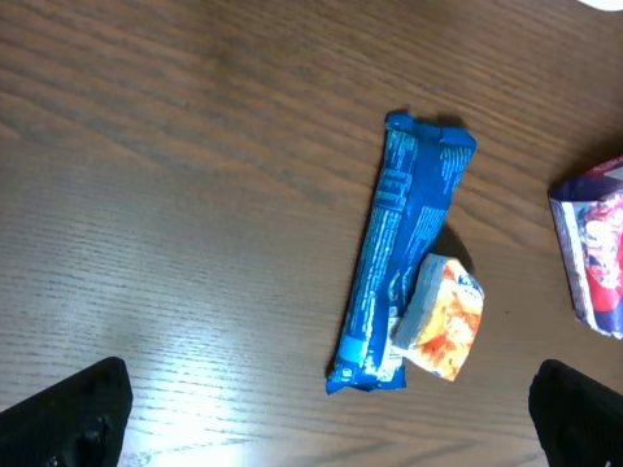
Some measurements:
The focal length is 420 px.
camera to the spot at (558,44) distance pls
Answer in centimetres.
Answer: ~29.9 cm.
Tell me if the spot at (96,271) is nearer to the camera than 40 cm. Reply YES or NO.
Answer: YES.
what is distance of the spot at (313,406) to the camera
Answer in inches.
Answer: ~12.5 in.
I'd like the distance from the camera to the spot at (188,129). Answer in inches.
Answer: ~10.0 in.
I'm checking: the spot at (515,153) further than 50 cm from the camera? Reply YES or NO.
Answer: NO.
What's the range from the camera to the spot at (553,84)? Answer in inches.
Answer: ~12.0 in.
